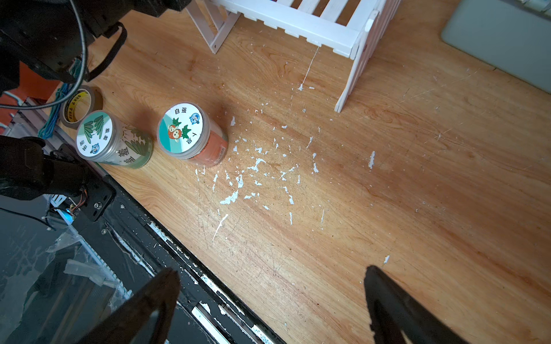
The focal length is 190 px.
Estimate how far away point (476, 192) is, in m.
0.276
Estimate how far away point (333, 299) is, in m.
0.286
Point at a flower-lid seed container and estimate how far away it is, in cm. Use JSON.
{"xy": [110, 142], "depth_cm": 31.9}
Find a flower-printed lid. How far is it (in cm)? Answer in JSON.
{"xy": [180, 125], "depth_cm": 29.4}
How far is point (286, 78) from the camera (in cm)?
37.0
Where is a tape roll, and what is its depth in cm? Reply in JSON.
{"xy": [87, 96], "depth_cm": 45.8}
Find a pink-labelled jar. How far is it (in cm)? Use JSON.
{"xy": [192, 139], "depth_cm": 28.6}
